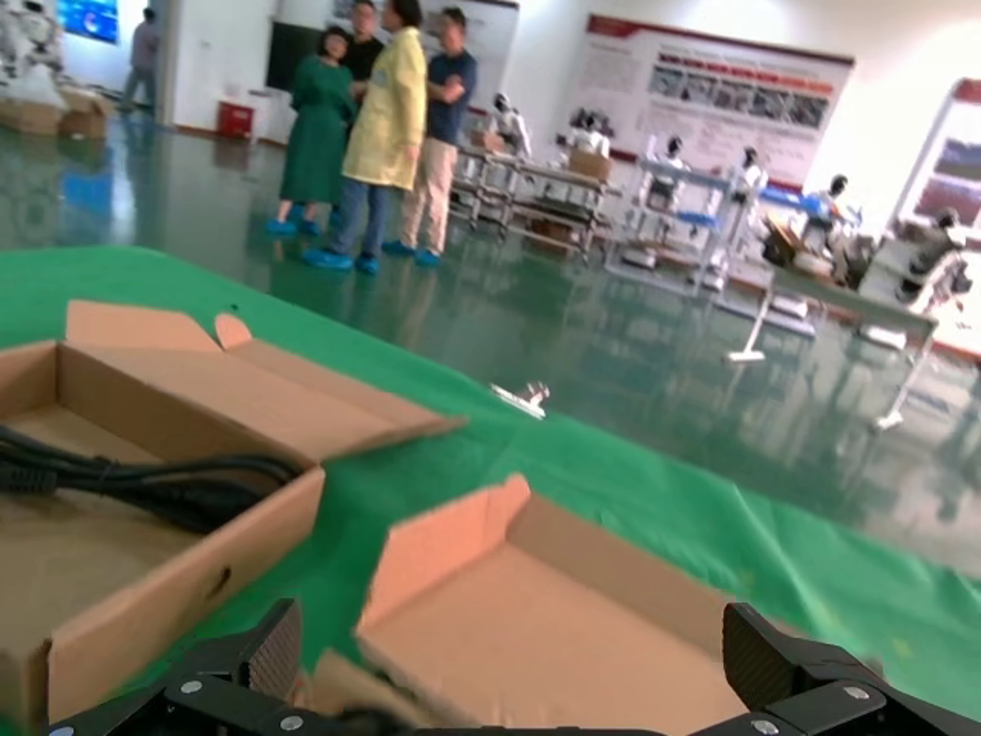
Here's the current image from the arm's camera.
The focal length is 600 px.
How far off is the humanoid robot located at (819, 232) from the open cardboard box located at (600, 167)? approx. 164 centimeters
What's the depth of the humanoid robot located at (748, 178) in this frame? approx. 448 centimeters
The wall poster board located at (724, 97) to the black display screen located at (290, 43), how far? approx. 384 centimeters
